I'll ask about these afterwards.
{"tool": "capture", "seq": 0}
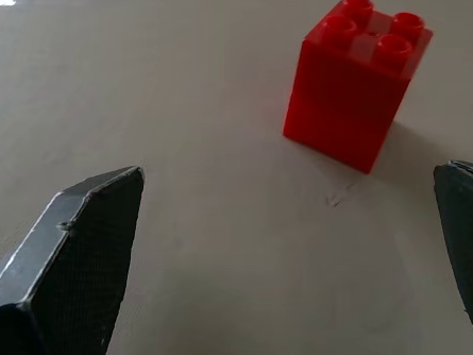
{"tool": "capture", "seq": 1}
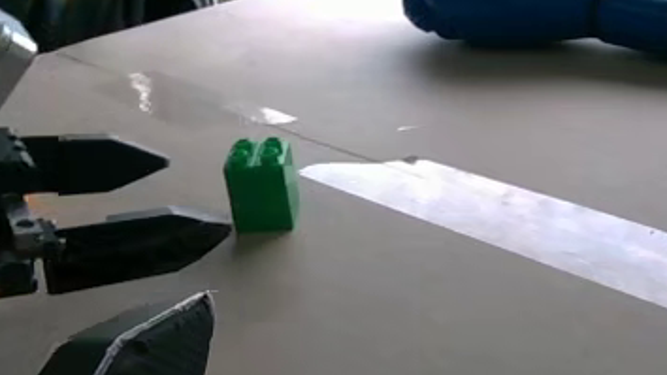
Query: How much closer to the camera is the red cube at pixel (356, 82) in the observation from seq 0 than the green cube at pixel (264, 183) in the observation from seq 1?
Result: 10.0 in.
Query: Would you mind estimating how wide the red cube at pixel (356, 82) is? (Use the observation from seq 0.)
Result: 1.3 in.
